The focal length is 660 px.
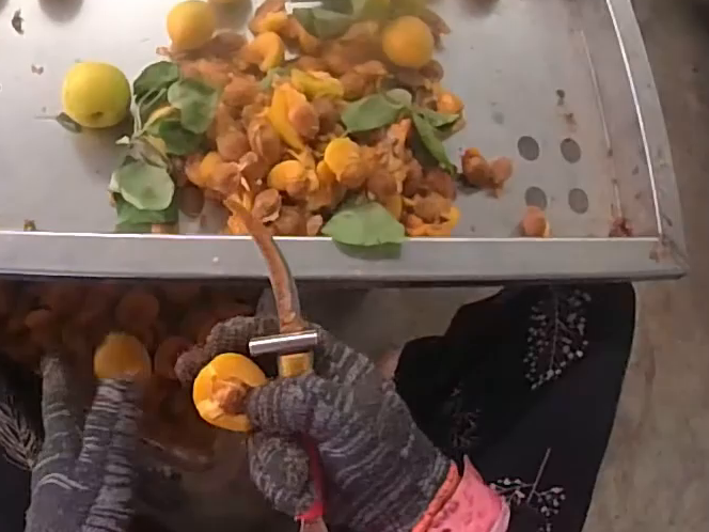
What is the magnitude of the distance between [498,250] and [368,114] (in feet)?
0.405

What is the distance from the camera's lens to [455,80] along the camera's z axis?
49.6 cm

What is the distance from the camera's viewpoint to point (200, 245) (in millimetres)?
358

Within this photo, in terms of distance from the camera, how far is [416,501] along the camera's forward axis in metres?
0.328

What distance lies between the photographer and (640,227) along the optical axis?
47.0cm

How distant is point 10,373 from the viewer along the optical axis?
399 millimetres

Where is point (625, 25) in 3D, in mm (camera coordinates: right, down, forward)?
(233, -175, 474)

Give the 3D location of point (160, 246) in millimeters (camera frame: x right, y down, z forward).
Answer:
(-108, -11, 355)

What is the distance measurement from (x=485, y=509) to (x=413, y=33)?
1.019 feet

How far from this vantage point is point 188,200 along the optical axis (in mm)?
415

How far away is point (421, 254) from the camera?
0.398 meters

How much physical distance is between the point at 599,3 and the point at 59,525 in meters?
0.531

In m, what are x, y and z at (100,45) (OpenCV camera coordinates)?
(-0.180, -0.162, 0.435)

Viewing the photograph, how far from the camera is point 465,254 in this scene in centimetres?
40.8

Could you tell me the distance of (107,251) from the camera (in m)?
0.348
